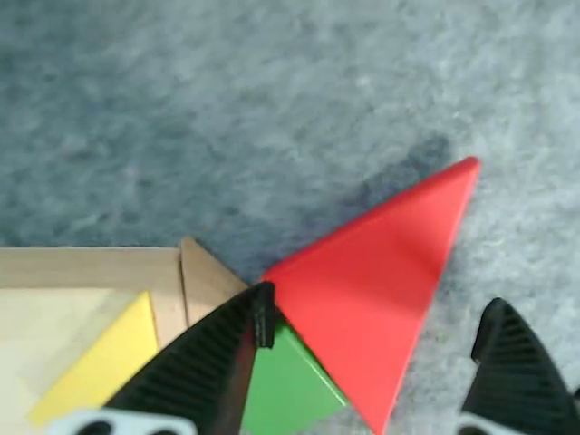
Does point (501,365) sit beyond the 4.6 centimetres mark from the camera? Reply YES or NO. -> YES
Does point (325,89) sit beyond the 16 centimetres mark from the camera? Reply YES or NO. -> NO
Does the red triangle located at (372,262) sit beyond the 7.8 centimetres mark from the camera? Reply YES or NO. -> YES
